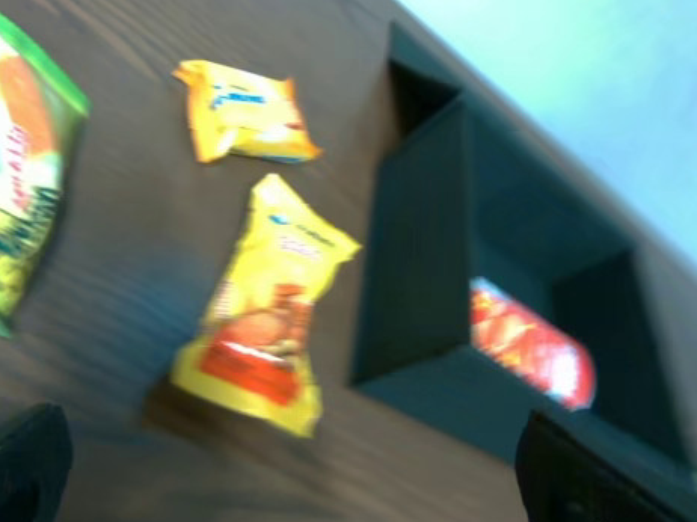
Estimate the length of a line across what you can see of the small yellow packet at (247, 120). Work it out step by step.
Physical span ≈ 4.9 cm
Endpoints: (247, 73), (247, 154)
Span in the image = 154 − 73 = 81 px
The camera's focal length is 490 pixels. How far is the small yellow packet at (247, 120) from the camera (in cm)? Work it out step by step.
Depth = focal length × physical span / span in the image = 490 × 4.9 / 81 = 29.6 cm
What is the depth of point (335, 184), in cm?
33.1
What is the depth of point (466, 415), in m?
0.259
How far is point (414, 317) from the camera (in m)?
0.243
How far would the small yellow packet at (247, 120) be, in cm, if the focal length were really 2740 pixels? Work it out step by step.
Depth = focal length × physical span / span in the image = 2740 × 4.9 / 81 = 165.8 cm
